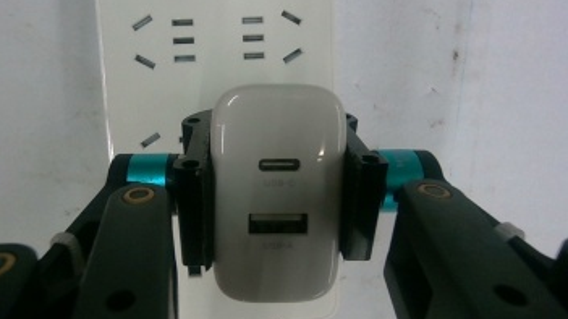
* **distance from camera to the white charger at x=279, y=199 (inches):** 3.7
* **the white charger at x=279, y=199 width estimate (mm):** 33
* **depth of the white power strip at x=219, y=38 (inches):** 5.0
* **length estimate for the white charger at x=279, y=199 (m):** 0.060
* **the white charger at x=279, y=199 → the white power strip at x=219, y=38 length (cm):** 6.7
